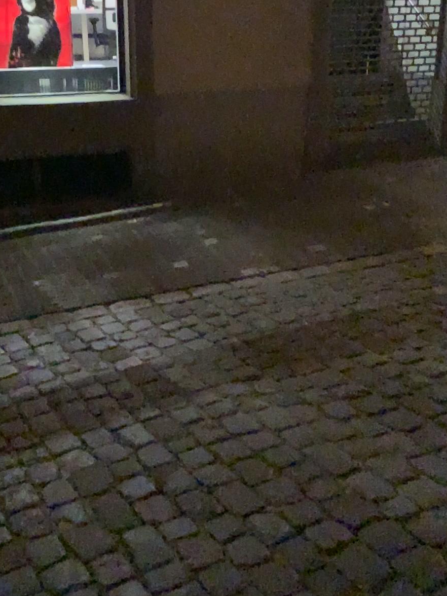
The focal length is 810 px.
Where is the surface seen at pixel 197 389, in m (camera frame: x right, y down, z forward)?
(-0.11, 0.38, 3.38)

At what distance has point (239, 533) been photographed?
2.39m

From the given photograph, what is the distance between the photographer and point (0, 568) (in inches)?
90.0

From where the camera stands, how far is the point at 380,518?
2.42 m

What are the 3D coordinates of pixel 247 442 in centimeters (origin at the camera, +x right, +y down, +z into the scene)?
(8, 52, 292)

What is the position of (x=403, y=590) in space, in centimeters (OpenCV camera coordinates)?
(45, 74, 211)

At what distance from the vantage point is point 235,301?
4404 millimetres

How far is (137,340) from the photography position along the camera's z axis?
3.96 metres

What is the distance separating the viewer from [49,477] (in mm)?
2766

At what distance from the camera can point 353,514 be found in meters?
2.45

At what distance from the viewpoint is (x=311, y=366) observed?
3546mm

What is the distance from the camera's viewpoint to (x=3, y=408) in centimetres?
332

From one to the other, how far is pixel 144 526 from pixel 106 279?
2586 mm
